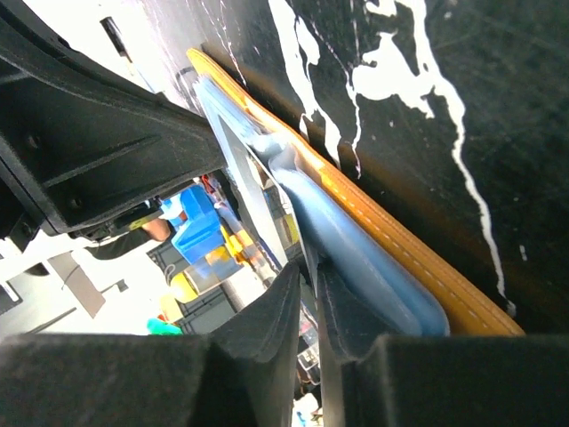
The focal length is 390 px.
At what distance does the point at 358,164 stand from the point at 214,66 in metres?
0.083

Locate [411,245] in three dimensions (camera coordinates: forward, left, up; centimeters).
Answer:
(7.5, -2.5, -0.6)

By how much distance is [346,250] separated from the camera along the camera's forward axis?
0.299 feet

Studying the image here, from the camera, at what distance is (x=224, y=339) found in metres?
0.074

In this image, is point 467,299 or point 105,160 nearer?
point 467,299

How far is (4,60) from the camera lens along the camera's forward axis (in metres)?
0.139

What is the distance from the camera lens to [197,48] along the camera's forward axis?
0.163m

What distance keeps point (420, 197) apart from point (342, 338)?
0.031 metres

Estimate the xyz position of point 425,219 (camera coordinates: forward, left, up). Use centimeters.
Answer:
(7.2, -2.7, -0.1)

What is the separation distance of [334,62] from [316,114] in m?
0.021

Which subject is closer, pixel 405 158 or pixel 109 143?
pixel 405 158

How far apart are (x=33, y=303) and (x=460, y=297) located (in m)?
3.513

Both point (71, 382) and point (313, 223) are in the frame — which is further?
point (313, 223)

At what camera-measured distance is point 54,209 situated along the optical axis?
162mm

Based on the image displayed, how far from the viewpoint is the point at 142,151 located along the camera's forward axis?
17.3 cm

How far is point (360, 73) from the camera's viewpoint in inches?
2.52

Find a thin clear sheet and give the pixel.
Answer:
[224, 133]

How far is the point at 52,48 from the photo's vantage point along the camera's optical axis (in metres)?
0.157
